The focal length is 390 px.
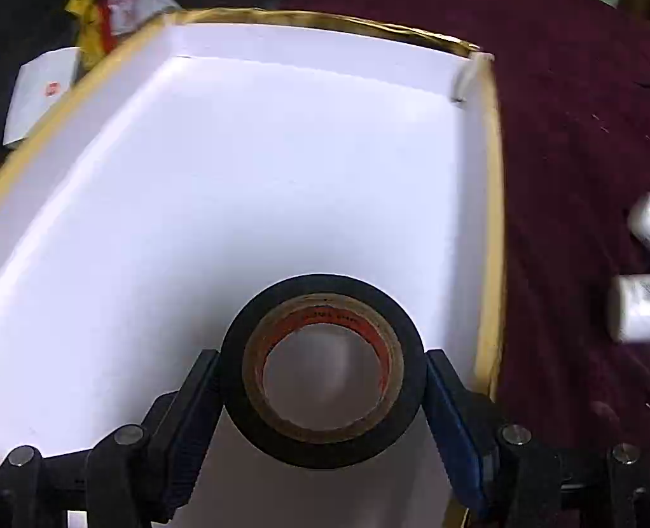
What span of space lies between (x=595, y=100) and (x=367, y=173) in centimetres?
26.4

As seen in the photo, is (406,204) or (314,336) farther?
(406,204)

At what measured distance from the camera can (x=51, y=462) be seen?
6.3 centimetres

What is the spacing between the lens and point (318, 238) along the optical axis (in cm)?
17.7

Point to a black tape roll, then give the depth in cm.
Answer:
[323,368], 14.7 cm

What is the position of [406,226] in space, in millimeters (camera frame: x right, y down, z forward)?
(38, -18, 181)

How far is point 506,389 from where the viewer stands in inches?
5.86

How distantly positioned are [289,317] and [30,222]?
0.163 meters

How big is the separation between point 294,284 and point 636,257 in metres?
0.213

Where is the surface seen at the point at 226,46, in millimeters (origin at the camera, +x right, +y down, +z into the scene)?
(-68, -150, 234)

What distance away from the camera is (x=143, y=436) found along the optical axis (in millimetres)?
73

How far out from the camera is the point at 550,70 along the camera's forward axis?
290 millimetres

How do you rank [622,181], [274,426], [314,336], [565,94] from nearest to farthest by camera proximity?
1. [274,426]
2. [314,336]
3. [622,181]
4. [565,94]

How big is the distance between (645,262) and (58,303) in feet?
1.088

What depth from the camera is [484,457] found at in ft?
0.229

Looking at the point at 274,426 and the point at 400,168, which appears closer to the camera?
the point at 274,426

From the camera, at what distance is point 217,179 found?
0.192 meters

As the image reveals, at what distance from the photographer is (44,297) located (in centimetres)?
15.6
